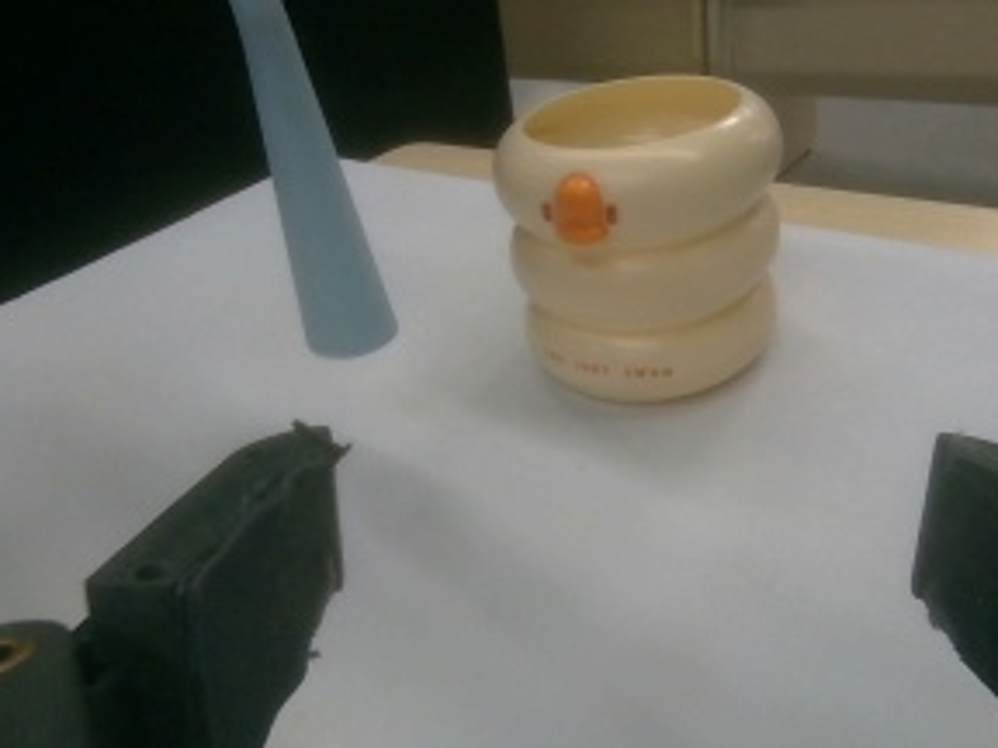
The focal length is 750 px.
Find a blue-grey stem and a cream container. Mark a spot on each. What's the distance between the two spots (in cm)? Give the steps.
Blue-grey stem: at (334, 271), depth ≈ 23.1 cm
Cream container: at (635, 164), depth ≈ 23.7 cm
Gap in the image plane ≈ 10.0 cm
Depth gap = 23.7 - 23.1 = 0.6 cm
Total distance = √(gap in the image plane² + depth gap²) = √(10.0² + 0.6²) = 10.0 cm
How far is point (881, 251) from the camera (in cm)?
36.3
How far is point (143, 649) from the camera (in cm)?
6.4
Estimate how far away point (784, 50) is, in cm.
162.0
